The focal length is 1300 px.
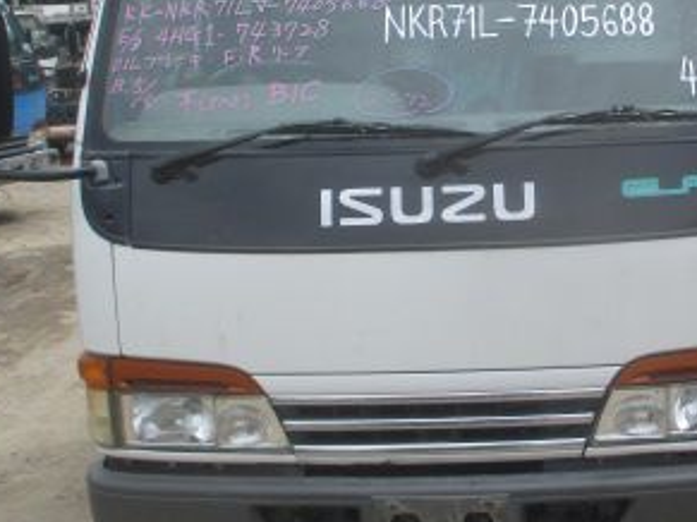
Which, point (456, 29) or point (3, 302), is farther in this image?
point (3, 302)

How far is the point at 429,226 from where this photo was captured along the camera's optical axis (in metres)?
3.09

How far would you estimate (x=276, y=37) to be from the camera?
135 inches

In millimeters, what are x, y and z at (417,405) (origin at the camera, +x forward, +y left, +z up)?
(3140, -168, -348)

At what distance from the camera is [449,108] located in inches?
127

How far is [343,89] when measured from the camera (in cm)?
332

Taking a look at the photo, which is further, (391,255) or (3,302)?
(3,302)

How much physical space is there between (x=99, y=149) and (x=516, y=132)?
1.06 m

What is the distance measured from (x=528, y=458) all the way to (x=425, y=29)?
1124 millimetres

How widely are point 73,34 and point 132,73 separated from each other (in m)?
19.5

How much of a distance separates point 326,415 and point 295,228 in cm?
46

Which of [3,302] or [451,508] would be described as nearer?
[451,508]

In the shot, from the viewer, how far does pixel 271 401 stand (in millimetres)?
3202

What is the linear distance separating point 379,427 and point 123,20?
4.25 ft

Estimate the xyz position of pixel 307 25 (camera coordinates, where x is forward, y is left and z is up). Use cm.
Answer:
(343, 10, 62)

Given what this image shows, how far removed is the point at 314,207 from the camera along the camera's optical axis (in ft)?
10.3

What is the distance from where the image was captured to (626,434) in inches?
123

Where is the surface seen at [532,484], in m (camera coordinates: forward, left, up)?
(3.08, -0.44, -0.53)

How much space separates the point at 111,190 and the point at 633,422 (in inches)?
55.1

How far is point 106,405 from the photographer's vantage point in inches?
132

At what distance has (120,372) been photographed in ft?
10.8
